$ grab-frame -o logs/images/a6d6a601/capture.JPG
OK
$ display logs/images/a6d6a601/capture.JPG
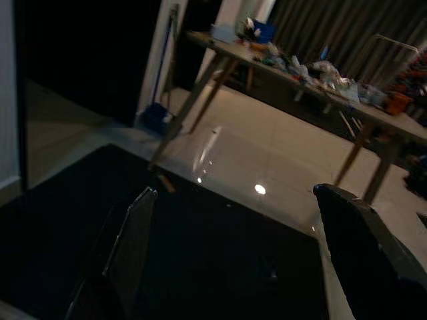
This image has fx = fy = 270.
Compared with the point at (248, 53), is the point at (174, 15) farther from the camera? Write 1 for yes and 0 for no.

1

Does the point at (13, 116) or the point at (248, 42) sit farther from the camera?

The point at (248, 42).

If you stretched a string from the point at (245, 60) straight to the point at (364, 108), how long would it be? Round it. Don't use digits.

Fifty-three centimetres.

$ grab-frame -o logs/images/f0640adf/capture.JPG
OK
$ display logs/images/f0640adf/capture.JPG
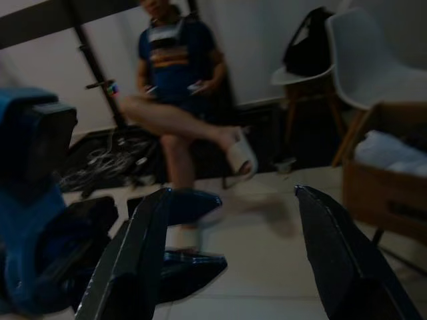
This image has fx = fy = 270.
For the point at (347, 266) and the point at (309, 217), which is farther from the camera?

The point at (309, 217).

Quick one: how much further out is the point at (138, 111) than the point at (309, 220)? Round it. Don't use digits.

Ninety-five centimetres.

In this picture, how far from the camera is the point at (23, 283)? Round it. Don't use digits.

Fifteen centimetres.

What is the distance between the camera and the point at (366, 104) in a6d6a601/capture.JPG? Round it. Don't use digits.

One hundred twenty-two centimetres.

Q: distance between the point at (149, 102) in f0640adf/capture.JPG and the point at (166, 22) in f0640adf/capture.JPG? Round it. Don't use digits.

Forty-seven centimetres.

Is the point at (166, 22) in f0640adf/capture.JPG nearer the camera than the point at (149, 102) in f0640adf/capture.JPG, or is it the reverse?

The point at (149, 102) in f0640adf/capture.JPG.

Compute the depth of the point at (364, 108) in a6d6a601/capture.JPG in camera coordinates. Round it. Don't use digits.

One hundred twelve centimetres.

